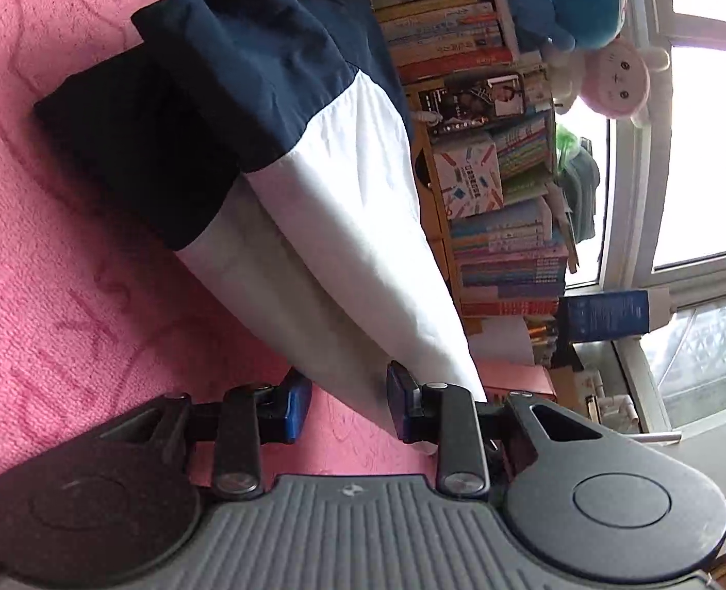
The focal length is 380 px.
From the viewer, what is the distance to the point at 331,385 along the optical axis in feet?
0.44

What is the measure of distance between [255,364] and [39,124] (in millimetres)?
126

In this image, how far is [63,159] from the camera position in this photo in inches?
2.89

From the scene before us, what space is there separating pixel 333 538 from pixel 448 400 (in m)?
0.05

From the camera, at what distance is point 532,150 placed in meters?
0.56

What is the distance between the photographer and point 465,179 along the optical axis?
54.1 cm

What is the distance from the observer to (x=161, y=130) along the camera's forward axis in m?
0.08

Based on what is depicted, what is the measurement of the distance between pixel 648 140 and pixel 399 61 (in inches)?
22.32

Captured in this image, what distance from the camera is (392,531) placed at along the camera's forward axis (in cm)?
5.0

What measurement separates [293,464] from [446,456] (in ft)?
0.44

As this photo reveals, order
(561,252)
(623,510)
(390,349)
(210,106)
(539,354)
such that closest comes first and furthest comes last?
(623,510)
(210,106)
(390,349)
(561,252)
(539,354)

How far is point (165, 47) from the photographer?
61 millimetres

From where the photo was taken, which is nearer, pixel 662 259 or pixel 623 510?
pixel 623 510

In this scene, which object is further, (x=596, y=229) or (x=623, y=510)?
(x=596, y=229)

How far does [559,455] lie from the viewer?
6.3 cm

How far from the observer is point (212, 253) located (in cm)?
9.9

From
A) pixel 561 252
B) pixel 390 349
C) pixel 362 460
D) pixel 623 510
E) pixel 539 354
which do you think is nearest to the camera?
pixel 623 510

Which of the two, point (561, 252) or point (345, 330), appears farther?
point (561, 252)

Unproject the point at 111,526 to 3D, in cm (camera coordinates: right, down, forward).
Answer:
(-3.9, 3.7, 4.3)

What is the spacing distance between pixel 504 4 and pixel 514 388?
0.58m

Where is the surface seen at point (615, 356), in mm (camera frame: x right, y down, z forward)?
(660, 167, 840)

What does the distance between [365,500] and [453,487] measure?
0.62 inches

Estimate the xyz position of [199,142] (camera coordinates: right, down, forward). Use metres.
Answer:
(-0.043, -0.040, 0.089)
